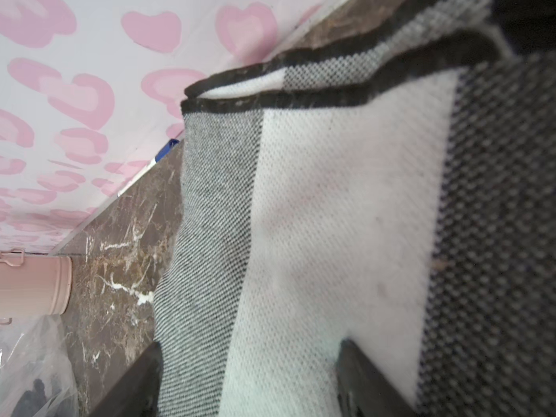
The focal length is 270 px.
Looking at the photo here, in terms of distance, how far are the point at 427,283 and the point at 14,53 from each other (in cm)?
27.2

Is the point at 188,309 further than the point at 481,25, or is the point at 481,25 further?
the point at 188,309

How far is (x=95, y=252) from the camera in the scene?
34.6 cm

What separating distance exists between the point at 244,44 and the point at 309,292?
0.168 metres

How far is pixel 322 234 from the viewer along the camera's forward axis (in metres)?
0.104

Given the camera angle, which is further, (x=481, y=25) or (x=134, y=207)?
(x=134, y=207)

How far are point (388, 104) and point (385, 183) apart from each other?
2.5 cm

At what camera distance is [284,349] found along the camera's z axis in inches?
4.17

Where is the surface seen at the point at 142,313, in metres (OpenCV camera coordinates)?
(-0.125, 0.090, 0.233)

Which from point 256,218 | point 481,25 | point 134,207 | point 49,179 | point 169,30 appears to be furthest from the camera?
point 49,179

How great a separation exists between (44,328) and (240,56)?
572mm

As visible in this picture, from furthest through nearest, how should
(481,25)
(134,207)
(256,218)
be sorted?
(134,207) > (256,218) > (481,25)

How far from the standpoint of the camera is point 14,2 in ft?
0.458

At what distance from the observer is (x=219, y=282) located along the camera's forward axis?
5.07 inches

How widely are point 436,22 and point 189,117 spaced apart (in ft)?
0.418

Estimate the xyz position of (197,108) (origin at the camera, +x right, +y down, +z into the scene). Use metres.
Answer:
(-0.049, -0.056, 0.156)

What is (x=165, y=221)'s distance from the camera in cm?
22.9

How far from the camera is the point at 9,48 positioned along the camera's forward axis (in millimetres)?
162

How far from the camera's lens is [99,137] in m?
0.262

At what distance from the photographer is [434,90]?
84mm

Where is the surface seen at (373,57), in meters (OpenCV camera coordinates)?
(0.033, -0.050, 0.099)

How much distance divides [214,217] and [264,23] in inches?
5.08
